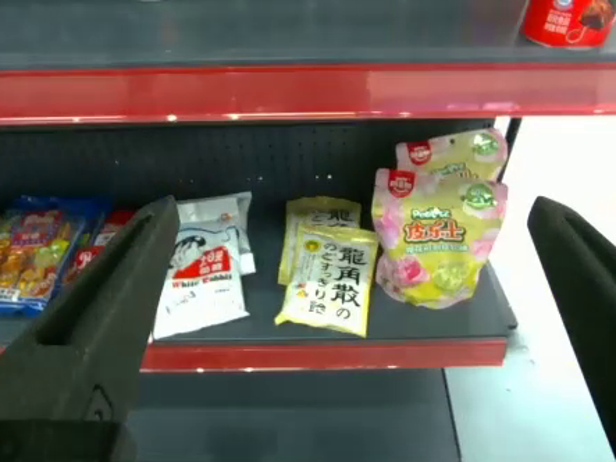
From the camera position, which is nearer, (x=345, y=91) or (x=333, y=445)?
(x=345, y=91)

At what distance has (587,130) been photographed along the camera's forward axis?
5.991 feet

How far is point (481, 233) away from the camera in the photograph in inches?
23.85

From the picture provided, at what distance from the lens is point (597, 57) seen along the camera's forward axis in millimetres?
344

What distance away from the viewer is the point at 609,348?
91mm

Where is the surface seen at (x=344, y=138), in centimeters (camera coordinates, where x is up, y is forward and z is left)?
(15.8, 78.5, -6.4)

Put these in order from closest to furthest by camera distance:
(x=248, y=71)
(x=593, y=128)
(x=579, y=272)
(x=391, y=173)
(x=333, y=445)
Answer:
1. (x=579, y=272)
2. (x=248, y=71)
3. (x=391, y=173)
4. (x=333, y=445)
5. (x=593, y=128)

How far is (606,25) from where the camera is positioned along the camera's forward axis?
345mm

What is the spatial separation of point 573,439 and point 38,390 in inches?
50.21

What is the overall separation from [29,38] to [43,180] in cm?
50.0

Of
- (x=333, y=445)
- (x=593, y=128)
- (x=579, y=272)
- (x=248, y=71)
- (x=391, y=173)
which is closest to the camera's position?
(x=579, y=272)

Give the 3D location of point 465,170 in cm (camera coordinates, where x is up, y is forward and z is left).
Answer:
(8.7, 65.6, -22.8)

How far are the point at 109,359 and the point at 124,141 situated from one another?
0.764 meters

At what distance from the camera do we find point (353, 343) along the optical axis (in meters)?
0.657

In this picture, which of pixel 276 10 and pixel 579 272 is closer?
pixel 579 272

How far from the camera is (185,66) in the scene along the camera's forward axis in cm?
35.1

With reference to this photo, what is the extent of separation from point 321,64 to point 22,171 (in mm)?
699

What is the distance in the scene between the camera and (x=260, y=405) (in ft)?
3.324

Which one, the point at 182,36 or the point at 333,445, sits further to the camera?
the point at 333,445

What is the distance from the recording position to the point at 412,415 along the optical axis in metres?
0.989

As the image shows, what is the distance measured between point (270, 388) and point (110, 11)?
0.825 metres

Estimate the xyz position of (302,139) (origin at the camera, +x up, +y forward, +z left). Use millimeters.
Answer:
(155, 786, 8)

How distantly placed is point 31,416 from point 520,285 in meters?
1.421
